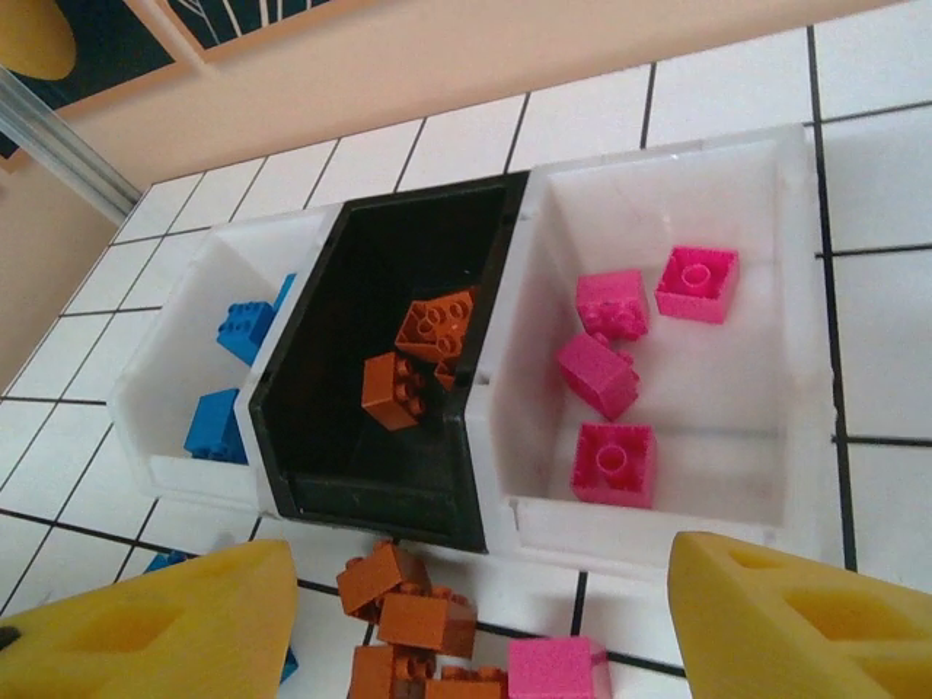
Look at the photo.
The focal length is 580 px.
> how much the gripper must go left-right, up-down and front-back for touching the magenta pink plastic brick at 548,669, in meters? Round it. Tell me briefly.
0.03 metres right, 0.12 metres down and 0.07 metres forward in the gripper frame.
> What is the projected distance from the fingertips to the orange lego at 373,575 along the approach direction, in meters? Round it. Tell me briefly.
The orange lego at 373,575 is 0.12 metres ahead.
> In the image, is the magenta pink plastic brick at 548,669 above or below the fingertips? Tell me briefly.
In the image, the magenta pink plastic brick at 548,669 is below the fingertips.
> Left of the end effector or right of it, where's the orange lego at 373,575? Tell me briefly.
From what I can see, left.
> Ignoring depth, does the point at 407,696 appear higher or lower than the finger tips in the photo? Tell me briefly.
The point at 407,696 is lower in the photo.
